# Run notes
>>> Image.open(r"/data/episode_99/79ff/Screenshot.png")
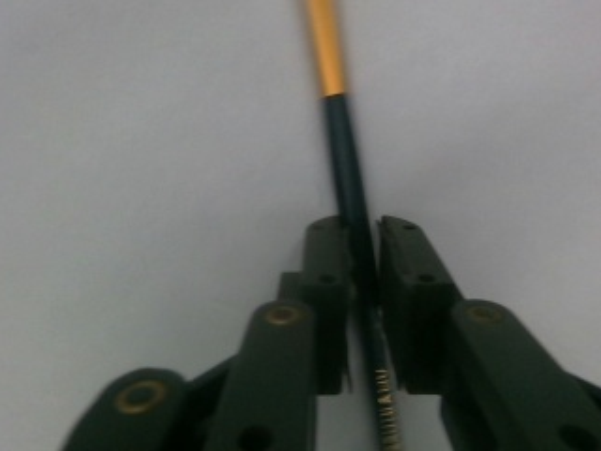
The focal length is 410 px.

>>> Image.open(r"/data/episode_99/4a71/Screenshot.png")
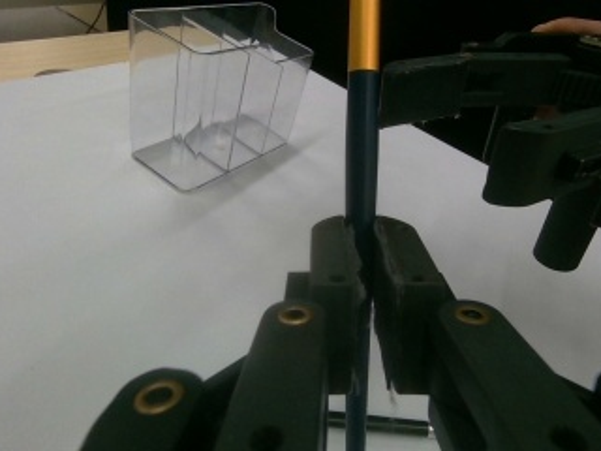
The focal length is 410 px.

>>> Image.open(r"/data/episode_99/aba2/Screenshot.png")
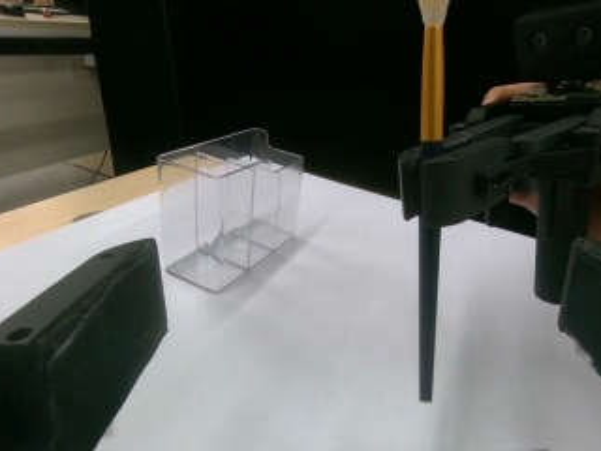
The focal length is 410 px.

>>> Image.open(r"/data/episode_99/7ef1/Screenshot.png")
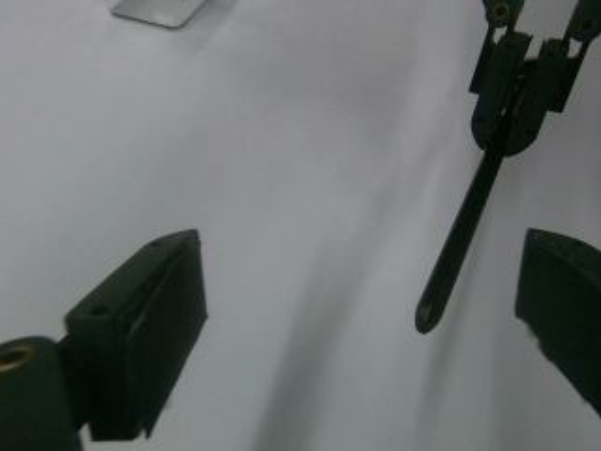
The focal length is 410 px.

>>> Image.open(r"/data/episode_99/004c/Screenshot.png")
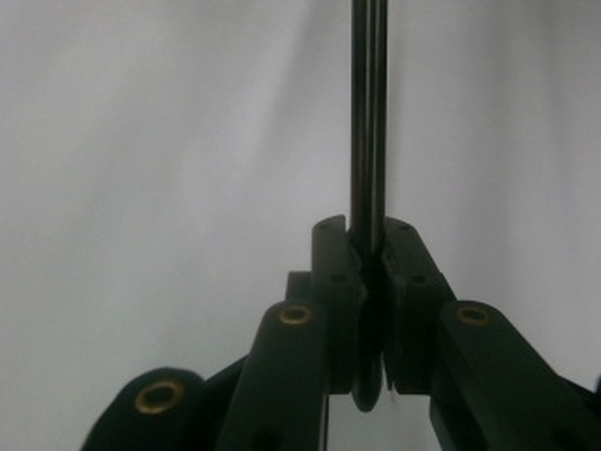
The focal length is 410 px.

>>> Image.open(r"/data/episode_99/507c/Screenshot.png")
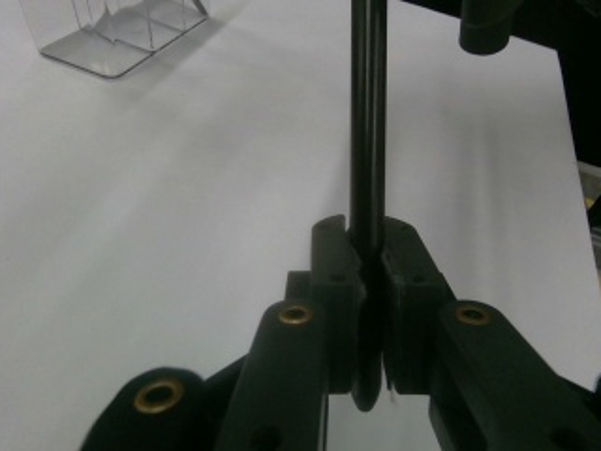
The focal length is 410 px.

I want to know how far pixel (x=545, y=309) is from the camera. 200 mm
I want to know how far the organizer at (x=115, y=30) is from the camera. 251 mm
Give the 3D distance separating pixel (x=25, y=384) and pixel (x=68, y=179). 101 mm
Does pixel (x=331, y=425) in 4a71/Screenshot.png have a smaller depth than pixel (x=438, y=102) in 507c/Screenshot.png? yes
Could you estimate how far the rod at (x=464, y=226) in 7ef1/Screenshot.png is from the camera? 130 mm
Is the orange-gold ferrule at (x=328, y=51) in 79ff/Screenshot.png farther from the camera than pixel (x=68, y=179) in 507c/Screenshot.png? no
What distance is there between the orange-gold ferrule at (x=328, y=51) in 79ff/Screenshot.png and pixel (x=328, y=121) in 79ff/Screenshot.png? 17 mm
